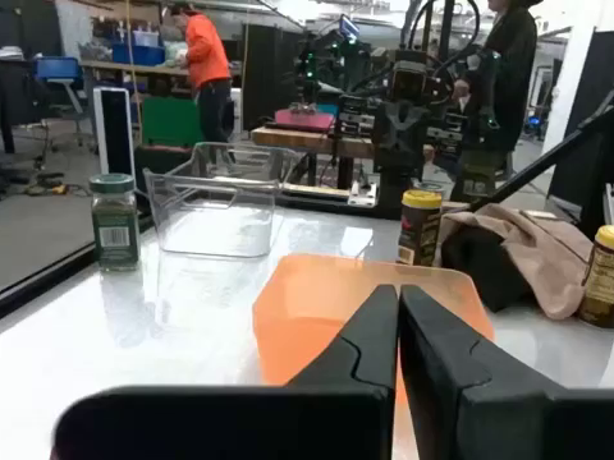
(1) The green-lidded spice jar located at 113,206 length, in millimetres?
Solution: 111 millimetres.
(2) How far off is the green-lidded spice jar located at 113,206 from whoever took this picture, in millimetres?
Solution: 455 millimetres.
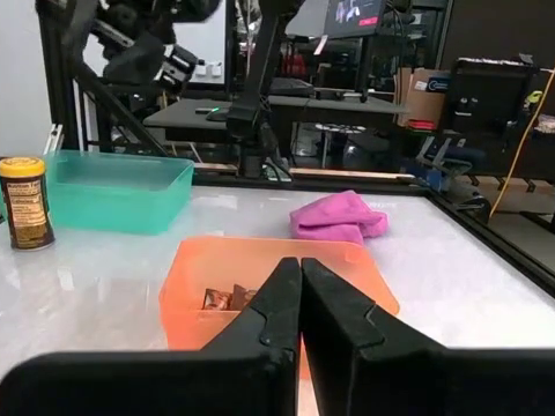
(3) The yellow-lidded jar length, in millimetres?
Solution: 111 millimetres.
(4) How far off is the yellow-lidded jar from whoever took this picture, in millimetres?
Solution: 411 millimetres.
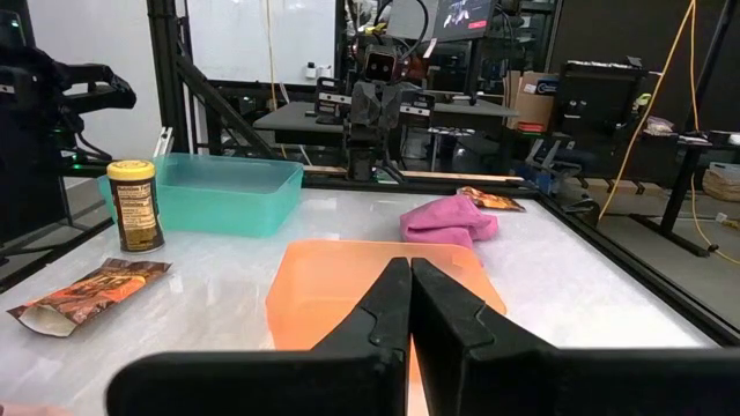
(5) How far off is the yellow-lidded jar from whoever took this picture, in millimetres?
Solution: 409 millimetres.
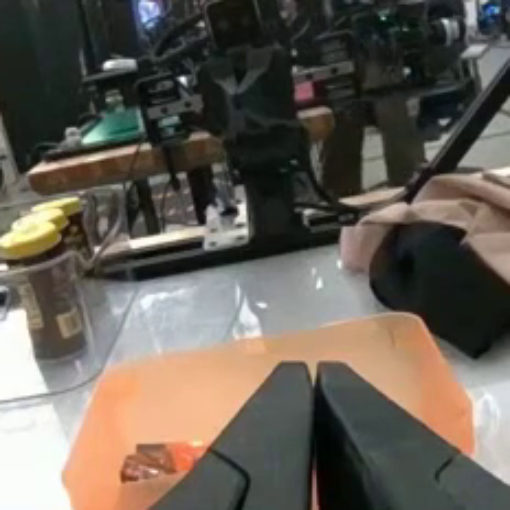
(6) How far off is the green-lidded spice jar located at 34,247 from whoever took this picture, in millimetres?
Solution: 574 millimetres.
